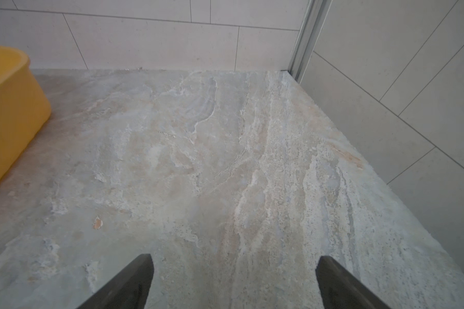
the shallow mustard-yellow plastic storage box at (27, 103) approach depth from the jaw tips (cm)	14.9
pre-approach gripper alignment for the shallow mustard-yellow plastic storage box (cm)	24.6 to the left / 5.6 up
